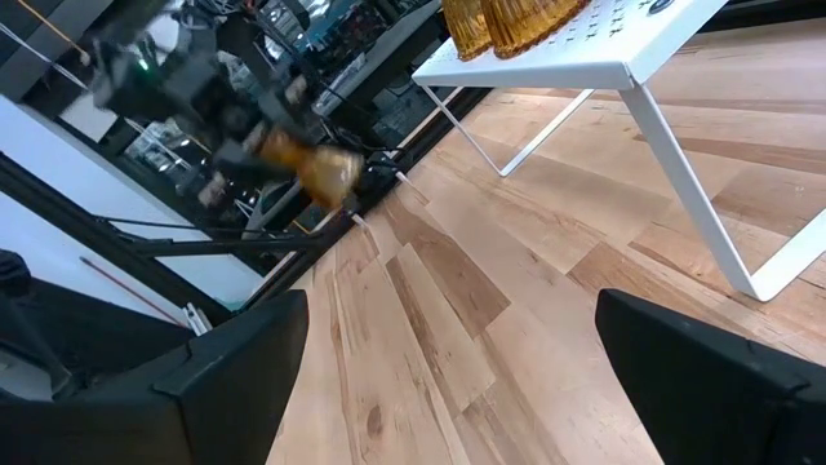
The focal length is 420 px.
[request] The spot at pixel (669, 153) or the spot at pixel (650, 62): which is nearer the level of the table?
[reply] The spot at pixel (669, 153) is lower.
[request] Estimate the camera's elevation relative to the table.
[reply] The camera is at 9 inches.
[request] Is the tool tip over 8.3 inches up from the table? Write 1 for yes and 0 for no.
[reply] 0.
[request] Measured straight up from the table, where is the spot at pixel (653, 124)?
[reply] Its height is 5 inches.
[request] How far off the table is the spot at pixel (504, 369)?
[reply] Its height is 0 inches.
